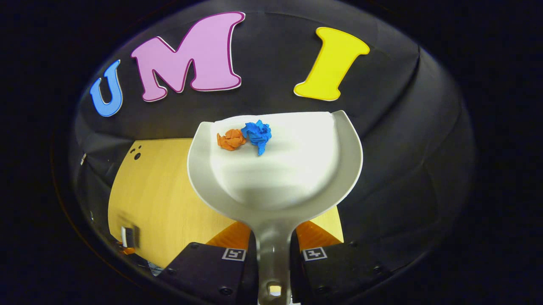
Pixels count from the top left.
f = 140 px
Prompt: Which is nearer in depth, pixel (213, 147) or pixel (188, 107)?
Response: pixel (213, 147)

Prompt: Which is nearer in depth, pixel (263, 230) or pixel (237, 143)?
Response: pixel (263, 230)

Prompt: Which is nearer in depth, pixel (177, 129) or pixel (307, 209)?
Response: pixel (307, 209)

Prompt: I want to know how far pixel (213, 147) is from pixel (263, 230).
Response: around 5.5 inches

